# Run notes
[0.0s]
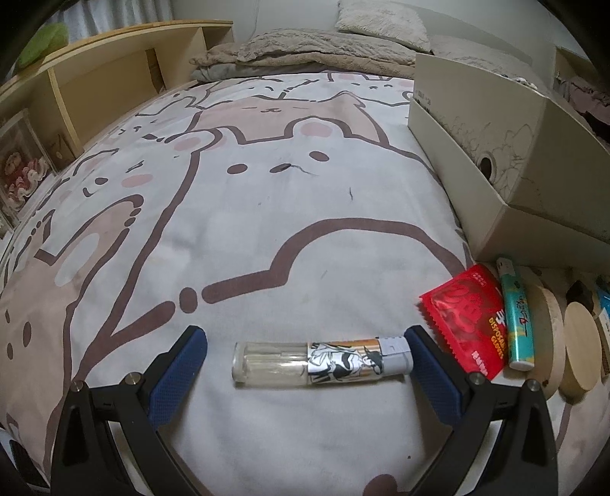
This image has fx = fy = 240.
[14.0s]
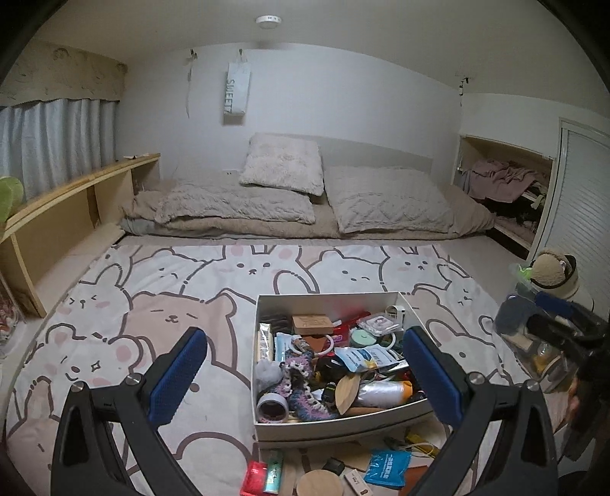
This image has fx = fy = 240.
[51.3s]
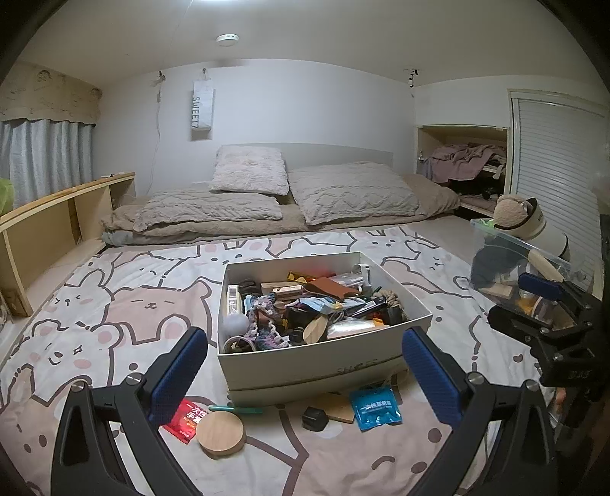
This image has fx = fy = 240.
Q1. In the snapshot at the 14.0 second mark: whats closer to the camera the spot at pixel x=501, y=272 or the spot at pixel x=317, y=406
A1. spot at pixel x=317, y=406

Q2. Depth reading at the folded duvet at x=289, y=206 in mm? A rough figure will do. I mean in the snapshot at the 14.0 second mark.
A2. 961

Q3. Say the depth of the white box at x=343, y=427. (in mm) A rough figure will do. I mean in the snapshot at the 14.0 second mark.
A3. 250

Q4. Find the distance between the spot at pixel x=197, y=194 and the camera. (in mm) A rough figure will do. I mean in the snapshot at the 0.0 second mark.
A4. 177

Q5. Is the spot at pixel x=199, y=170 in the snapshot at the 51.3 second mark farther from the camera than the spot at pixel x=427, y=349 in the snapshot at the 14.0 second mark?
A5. yes

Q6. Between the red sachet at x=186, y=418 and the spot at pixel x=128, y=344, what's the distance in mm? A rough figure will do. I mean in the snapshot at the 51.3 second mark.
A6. 229

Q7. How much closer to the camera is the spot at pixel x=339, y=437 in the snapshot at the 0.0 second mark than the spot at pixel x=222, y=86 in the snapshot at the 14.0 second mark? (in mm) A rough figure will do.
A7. 862

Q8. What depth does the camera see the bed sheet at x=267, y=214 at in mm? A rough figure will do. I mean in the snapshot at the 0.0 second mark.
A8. 158

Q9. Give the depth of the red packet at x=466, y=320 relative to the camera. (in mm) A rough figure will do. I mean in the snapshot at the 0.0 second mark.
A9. 100

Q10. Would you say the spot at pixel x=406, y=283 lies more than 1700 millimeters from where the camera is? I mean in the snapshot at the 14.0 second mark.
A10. no

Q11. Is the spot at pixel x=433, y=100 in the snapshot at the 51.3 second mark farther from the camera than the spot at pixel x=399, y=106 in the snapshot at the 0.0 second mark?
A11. yes

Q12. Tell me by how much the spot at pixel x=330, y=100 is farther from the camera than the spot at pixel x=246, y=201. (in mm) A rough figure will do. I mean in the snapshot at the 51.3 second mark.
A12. 196

